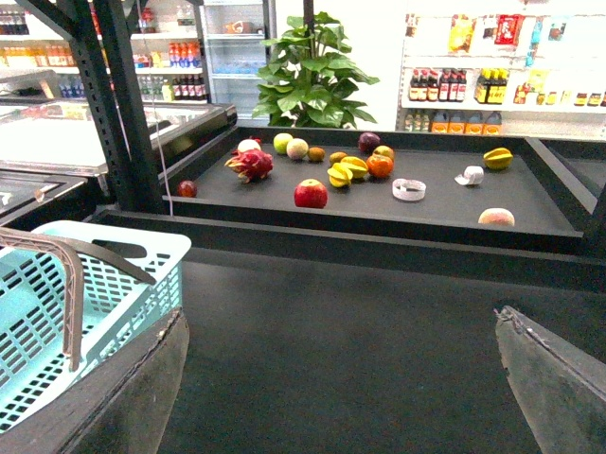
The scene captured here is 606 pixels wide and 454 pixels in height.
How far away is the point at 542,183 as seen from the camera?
110.0cm

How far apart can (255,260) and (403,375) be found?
403mm

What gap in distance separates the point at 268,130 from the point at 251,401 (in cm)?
121.6

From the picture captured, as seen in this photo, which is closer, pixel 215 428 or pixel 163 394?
pixel 163 394

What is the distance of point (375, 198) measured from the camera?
1088mm

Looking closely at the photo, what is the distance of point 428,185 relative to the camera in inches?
45.01

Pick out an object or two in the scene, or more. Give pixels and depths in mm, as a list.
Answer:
- mango (497, 216): 876 mm

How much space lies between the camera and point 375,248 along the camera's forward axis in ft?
2.563

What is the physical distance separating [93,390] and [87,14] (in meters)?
0.866

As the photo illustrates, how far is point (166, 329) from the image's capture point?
87 millimetres

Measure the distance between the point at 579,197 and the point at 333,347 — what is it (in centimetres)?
73.6

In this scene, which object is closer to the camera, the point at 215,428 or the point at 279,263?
the point at 215,428

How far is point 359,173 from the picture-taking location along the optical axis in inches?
47.18

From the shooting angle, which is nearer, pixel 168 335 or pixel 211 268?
pixel 168 335

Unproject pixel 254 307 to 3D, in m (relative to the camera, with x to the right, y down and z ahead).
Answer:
(-0.092, 0.143, 0.707)

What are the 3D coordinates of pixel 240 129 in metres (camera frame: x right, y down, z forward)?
(-0.257, -0.424, 1.554)

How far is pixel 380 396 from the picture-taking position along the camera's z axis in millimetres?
543

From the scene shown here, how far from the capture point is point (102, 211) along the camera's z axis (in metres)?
0.898
